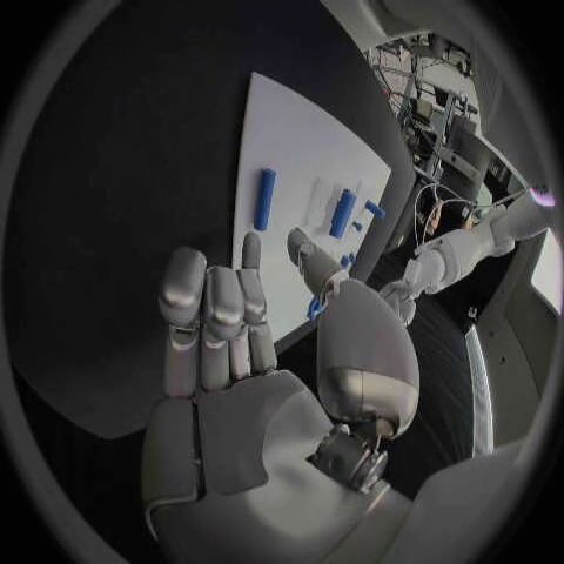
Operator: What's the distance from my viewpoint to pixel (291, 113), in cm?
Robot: 11.7
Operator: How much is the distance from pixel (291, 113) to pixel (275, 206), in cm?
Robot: 8.2
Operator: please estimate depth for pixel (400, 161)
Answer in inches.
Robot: 12.2
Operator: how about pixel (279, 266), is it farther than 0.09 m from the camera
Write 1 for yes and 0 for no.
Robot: 1
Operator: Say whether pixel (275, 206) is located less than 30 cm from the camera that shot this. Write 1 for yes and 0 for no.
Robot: 1
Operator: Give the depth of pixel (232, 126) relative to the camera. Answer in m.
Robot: 0.102
